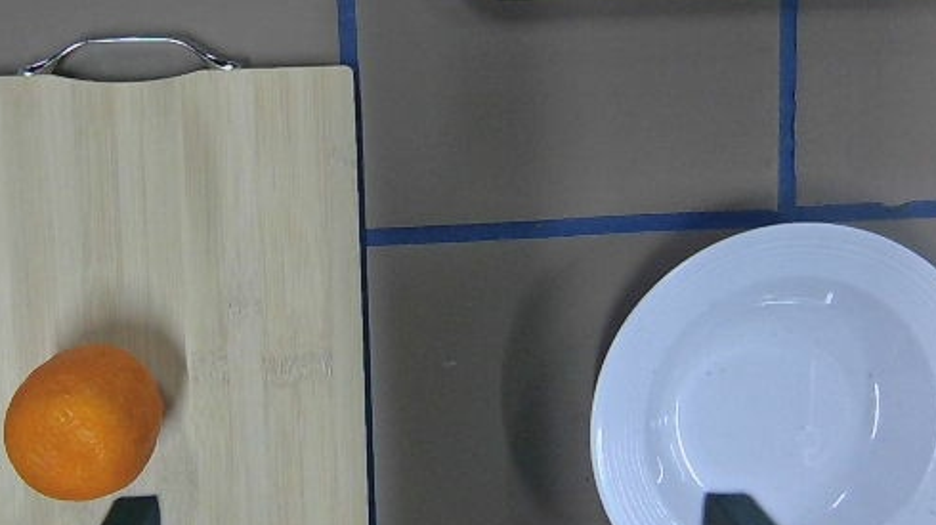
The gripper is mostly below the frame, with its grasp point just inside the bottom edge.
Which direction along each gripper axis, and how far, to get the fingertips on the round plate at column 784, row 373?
Move the gripper 231 mm right, 77 mm down and 334 mm forward.

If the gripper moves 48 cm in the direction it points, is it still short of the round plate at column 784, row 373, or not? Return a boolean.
False

